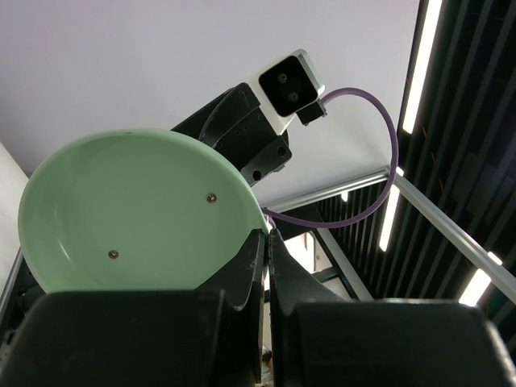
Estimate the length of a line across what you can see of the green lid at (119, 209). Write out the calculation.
Physical size: about 10.8 cm
Edge pixels: (19, 212), (258, 207)
Size in pixels = sqrt((258 - 19)^2 + (212 - 207)^2) = 239 px
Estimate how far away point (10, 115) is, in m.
0.615
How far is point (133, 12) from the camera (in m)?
0.568
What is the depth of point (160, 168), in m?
0.149
